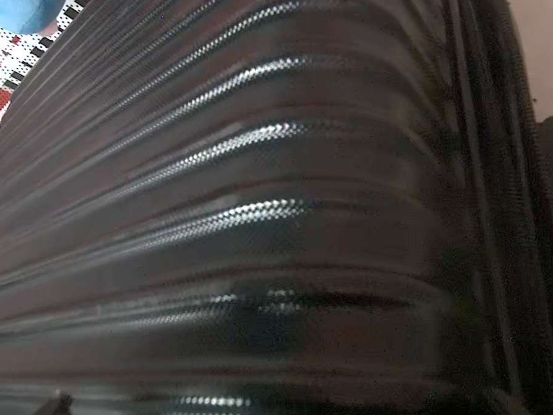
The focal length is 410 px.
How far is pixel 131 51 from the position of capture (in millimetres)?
199

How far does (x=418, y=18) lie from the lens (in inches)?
5.10

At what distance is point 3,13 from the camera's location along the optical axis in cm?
37.7

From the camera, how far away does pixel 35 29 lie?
1.316 ft

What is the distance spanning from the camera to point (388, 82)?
0.112 m

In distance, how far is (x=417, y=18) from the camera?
12.9 cm

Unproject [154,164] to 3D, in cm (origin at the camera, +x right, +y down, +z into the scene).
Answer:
(-4.2, -1.4, 14.0)

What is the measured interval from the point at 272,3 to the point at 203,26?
0.036m

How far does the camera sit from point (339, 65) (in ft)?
0.361

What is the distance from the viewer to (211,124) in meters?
0.125

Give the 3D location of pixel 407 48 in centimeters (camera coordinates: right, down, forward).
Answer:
(3.8, -4.3, 12.1)

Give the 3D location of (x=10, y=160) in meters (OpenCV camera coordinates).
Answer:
(-0.186, -0.031, 0.281)

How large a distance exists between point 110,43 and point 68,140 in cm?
5.7

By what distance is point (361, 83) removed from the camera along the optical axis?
0.109m
